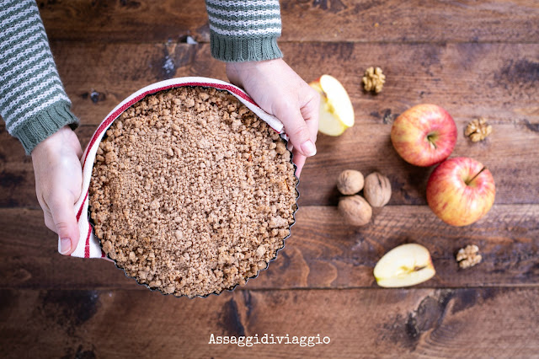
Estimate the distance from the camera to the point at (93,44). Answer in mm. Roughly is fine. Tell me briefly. 676 mm from the camera.
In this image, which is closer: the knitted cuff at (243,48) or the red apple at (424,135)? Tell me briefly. It looks like the knitted cuff is nearer.
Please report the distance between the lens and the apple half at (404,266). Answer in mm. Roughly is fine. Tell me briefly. Maybe 667 mm.
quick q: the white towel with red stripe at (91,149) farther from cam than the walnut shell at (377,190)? No
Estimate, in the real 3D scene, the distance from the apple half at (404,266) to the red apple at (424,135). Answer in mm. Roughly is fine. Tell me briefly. 165 mm
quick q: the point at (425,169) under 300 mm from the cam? No
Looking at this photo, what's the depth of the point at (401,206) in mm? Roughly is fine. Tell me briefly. Around 679 mm.
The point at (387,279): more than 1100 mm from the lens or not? No
